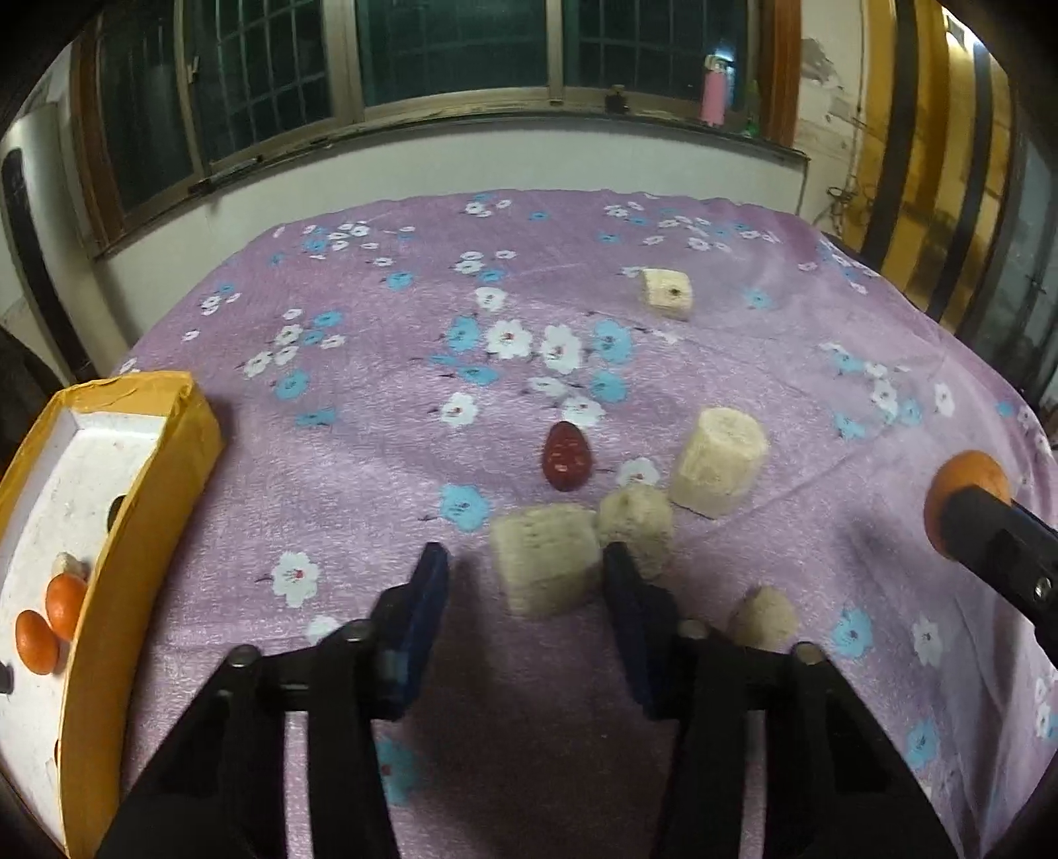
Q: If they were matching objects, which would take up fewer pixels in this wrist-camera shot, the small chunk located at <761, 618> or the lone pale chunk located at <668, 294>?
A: the lone pale chunk
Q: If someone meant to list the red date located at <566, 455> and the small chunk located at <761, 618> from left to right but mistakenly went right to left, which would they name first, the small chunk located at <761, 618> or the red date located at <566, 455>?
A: the small chunk
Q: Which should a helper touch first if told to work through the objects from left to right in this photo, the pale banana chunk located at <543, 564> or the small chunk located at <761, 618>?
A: the pale banana chunk
